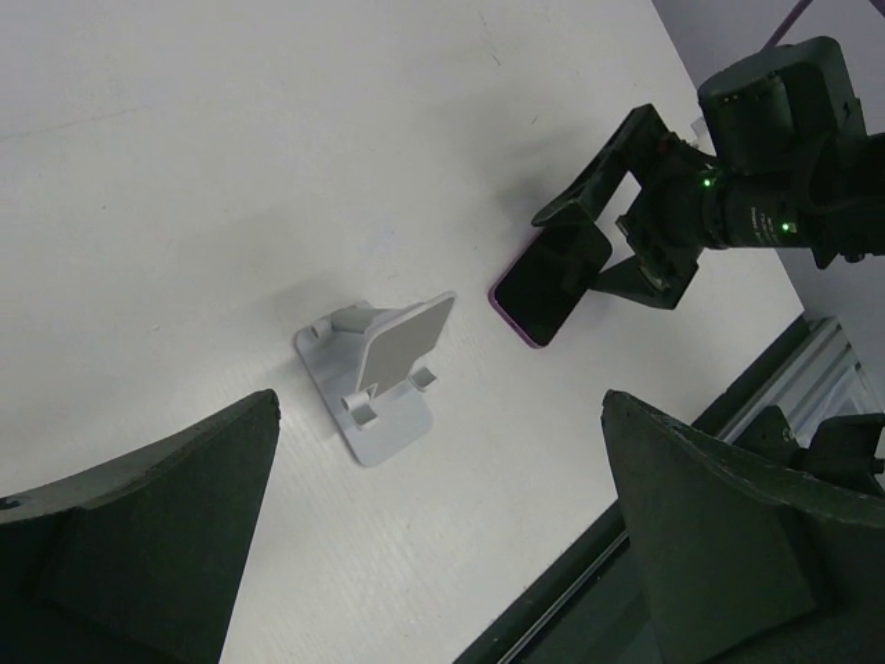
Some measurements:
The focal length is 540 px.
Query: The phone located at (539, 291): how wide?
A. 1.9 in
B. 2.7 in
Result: B
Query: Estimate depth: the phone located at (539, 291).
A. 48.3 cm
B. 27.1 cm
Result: A
